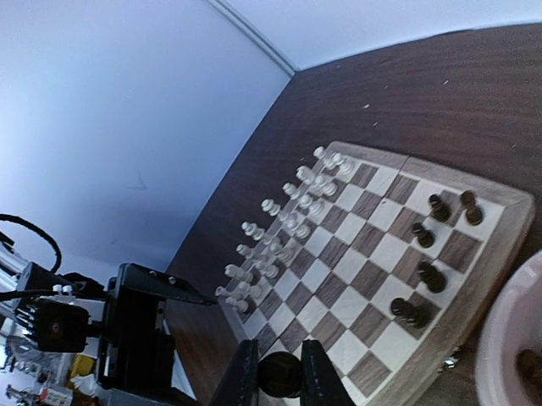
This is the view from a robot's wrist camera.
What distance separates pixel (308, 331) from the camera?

259 millimeters

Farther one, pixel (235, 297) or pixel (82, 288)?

pixel (235, 297)

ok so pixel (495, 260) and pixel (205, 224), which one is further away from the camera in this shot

pixel (205, 224)

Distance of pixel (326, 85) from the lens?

578 millimeters

